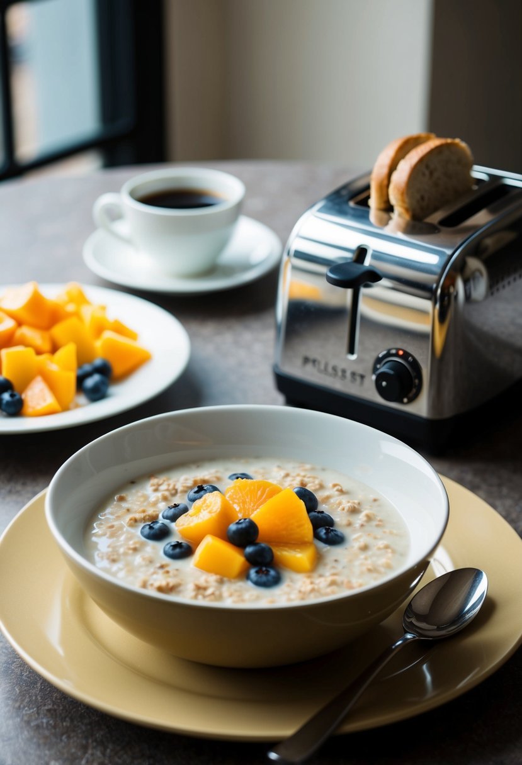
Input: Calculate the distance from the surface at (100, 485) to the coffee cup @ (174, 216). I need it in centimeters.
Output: 33.0
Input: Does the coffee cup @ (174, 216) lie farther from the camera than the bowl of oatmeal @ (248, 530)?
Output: Yes.
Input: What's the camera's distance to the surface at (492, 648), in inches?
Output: 23.7
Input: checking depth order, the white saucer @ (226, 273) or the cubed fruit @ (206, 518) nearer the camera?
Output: cubed fruit
